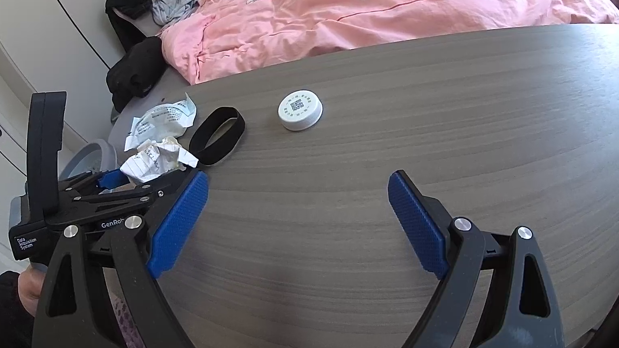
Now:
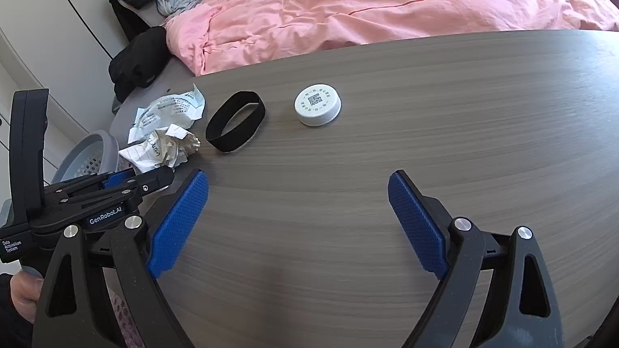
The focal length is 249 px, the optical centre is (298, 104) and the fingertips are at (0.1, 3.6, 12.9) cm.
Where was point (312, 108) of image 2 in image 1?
[294, 113]
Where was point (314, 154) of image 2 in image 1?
[296, 156]
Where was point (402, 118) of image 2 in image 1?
[382, 120]
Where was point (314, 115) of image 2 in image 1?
[296, 120]
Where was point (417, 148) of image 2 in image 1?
[396, 148]
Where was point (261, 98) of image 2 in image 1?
[240, 113]
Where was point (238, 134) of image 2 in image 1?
[221, 146]
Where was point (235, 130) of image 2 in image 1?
[217, 142]
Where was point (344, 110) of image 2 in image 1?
[325, 114]
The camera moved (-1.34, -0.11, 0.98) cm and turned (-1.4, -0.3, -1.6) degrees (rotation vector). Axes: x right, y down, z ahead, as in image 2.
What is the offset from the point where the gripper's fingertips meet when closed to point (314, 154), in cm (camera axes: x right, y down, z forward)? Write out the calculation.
Same point in image 1: (296, 156)
Lens distortion: small
Without the rotation = (296, 156) rotated by (1.4, 0.3, 1.6) degrees = (296, 150)
Shift in x = 296 - 314 = -18 px
Pixels from centre = 296 - 298 = -2 px
Depth = (focal length * move right - pixels from centre * move ahead) / shift = (249 * (-1.34) - (-2) * 0.98) / (-18) = (-333.66 - (-1.96)) / (-18) = -331.7 / (-18) = 18.4 cm
Right of the camera = (x - centre x) * depth / focal length = (314 - 298) * 18.4 / 249 = 1.2 cm
Down from the camera = (y - centre y) * depth / focal length = (154 - 104) * 18.4 / 249 = 3.7 cm
From the fingertips = (right, down, depth) - fingertips = (1.2, 3.7, 18.4) - (0.1, 3.6, 12.9) = (1.1, 0.1, 5.5) cm
If I closed now, would that point be between the fingertips? no
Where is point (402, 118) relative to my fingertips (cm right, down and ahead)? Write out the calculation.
Same point in image 1: (382, 120)
Lens distortion: too large to triangulate
Depth by eye ~ 18.3 cm
Right of the camera ~ 8.1 cm
Down from the camera ~ 1.1 cm
From the fingertips = (right, down, depth) - fingertips = (8.1, 1.1, 18.3) - (0.1, 3.6, 12.9) = (8.0, -2.5, 5.4) cm
If I closed now, would that point be between the fingertips? no
